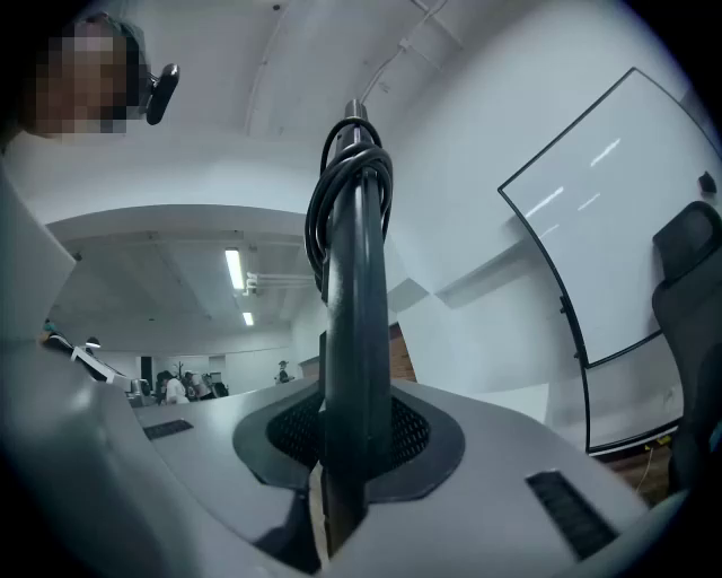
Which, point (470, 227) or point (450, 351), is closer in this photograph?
point (470, 227)

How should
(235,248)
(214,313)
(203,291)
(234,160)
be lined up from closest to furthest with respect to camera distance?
(234,160)
(235,248)
(203,291)
(214,313)

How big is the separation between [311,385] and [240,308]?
527.6 centimetres

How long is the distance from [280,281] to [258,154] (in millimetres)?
2282

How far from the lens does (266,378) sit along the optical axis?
4.996m

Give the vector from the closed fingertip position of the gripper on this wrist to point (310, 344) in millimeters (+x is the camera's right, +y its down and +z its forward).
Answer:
(-1184, 1307, 3913)

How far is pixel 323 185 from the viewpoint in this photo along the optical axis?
0.337 feet

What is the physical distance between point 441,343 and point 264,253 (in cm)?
303.4

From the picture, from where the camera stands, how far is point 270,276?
2831 mm

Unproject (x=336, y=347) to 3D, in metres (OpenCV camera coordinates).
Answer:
(-0.011, 0.028, 0.081)

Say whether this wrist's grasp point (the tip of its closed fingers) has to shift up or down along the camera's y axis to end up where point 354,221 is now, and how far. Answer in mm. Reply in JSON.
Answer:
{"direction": "up", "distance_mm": 94}

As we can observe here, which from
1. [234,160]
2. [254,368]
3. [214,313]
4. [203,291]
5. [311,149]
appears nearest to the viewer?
[234,160]

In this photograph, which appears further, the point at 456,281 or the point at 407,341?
the point at 407,341

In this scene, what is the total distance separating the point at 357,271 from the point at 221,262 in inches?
152.59

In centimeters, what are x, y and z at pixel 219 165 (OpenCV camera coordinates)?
(-104.9, -93.8, 89.2)

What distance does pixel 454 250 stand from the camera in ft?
3.407

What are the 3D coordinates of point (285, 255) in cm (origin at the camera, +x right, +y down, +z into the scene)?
(-137.4, -64.5, 303.0)

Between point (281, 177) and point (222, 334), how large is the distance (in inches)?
239.55

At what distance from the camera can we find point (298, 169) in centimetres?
128.0

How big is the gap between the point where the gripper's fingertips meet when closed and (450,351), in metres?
1.182

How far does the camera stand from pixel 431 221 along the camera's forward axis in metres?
1.175

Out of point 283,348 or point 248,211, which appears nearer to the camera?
point 248,211

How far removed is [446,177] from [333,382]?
4.736 ft

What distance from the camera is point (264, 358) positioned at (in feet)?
17.209

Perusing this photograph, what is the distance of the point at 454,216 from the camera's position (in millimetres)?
1017

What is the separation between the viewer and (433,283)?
118.2 cm

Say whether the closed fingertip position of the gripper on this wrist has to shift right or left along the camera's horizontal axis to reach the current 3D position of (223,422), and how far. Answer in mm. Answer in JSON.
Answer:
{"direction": "left", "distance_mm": 46}
